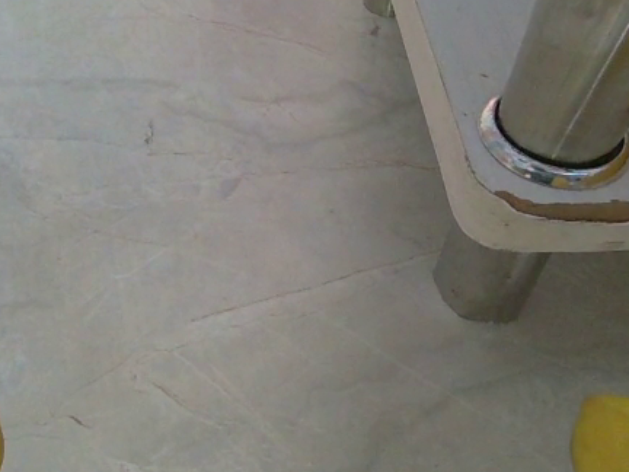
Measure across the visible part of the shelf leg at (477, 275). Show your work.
Physical span ≈ 2.7 cm
Endpoints: (437, 262), (529, 293)
Span in pixels = √((529 − 437)² + (293 − 262)²) = 97 px
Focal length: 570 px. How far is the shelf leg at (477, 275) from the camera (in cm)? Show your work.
Distance = focal length × physical span ÷ span in pixels = 570 × 2.7 ÷ 97 = 15.9 cm
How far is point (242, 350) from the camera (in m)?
0.161
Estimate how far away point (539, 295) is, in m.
0.172
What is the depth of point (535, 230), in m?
0.113
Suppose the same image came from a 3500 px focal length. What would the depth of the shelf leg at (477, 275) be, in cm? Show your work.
Distance = focal length × physical span ÷ span in pixels = 3500 × 2.7 ÷ 97 = 97.4 cm
